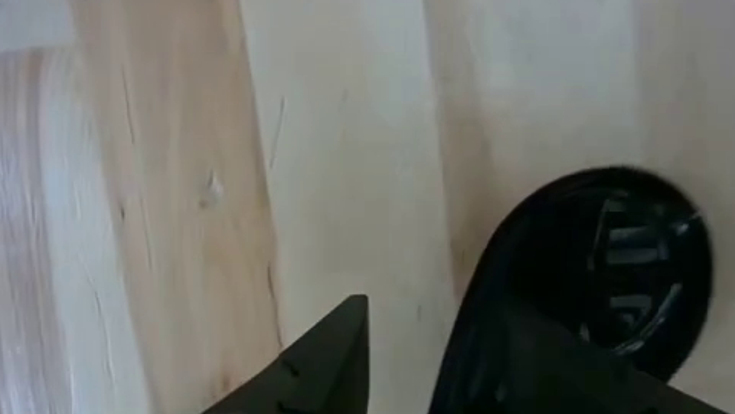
Q1. What's the range from the camera to the teardrop plate @ (611, 267) in centimetres? Answer in JSON.
A1. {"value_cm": 10.8}

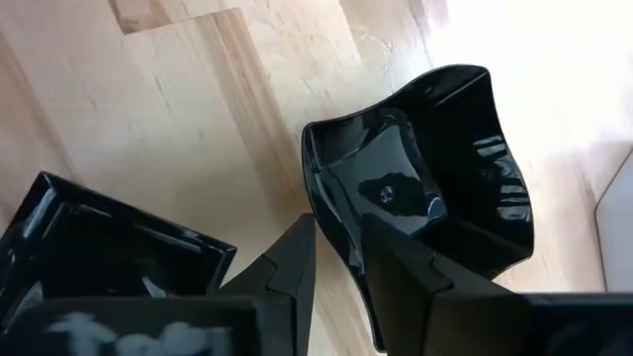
Q2. What's the range from the camera to pixel (269, 264) in centimetres? Answer in JSON.
A2. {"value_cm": 7.0}

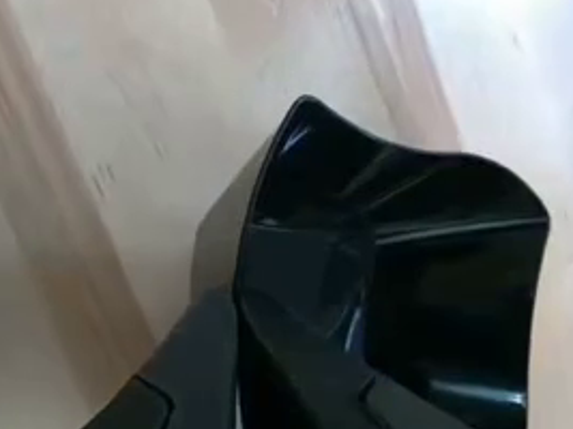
Q3. What's the range from the camera to the small dark plate @ (391, 307) in centimetres? Answer in JSON.
A3. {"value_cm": 15.9}

